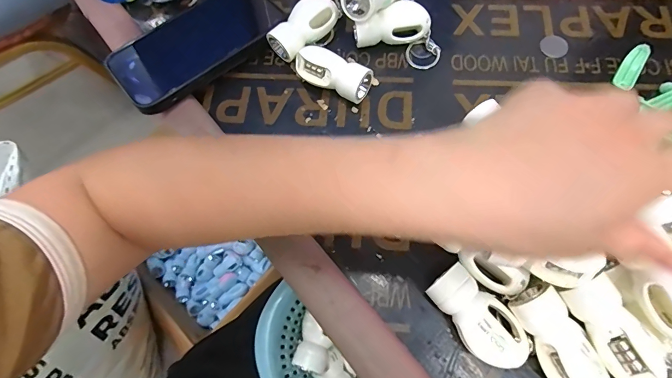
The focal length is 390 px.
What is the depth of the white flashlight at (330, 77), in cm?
32.2
